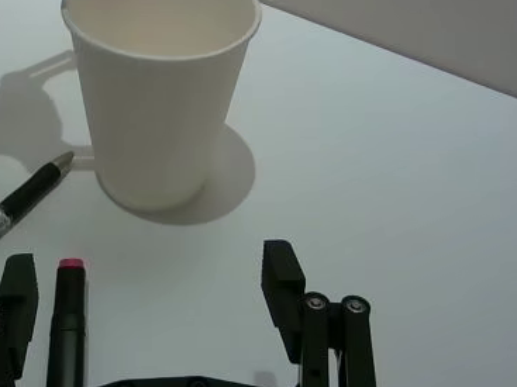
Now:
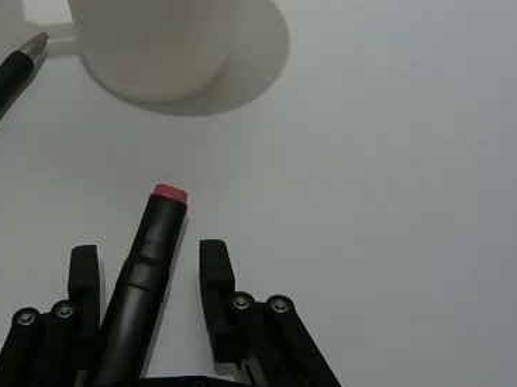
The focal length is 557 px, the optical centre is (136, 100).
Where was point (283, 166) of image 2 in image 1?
[234, 271]
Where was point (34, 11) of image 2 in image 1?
[68, 134]
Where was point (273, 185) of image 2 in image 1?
[224, 283]
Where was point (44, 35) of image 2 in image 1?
[71, 153]
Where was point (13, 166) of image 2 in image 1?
[35, 245]
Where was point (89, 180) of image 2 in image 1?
[88, 262]
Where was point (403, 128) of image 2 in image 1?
[333, 254]
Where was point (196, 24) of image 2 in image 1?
[173, 157]
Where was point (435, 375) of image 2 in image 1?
out of view
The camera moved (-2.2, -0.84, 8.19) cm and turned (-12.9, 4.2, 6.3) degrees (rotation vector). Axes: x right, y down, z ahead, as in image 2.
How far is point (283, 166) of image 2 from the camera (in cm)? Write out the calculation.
Same point in image 1: (234, 271)
Lens distortion: small
With the camera's turn undone = (234, 271) rotated by (12.9, -4.2, -6.3) degrees = (200, 131)
Disparity in x = 200 - 283 = -83 px
Pixels from centre = 200 - 136 = 64 px
Depth = (focal length * move right - pixels from centre * move ahead) / disparity = (557 * (-2.2) - 64 * 8.19) / (-83) = (-1225.4 - 524.16) / (-83) = -1749.56 / (-83) = 21.1 cm
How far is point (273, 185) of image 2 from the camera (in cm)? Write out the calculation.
Same point in image 1: (224, 283)
Lens distortion: small
With the camera's turn undone = (224, 283) rotated by (12.9, -4.2, -6.3) degrees = (191, 143)
Disparity in x = 191 - 273 = -82 px
Pixels from centre = 191 - 136 = 55 px
Depth = (focal length * move right - pixels from centre * move ahead) / disparity = (557 * (-2.2) - 55 * 8.19) / (-82) = (-1225.4 - 450.45) / (-82) = -1675.85 / (-82) = 20.4 cm
